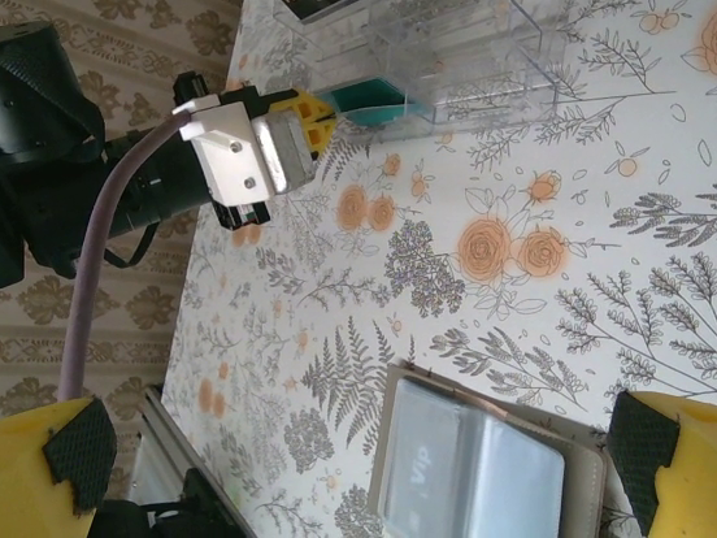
the pale card seen at (426, 471) left/right from fingers: Right: 43 mm.
vertical error from the gripper's centerline to the pale card seen at (426, 471), wrist view: Down: 201 mm.
the pale card seen at (426, 471) depth from viewpoint: 315 mm.
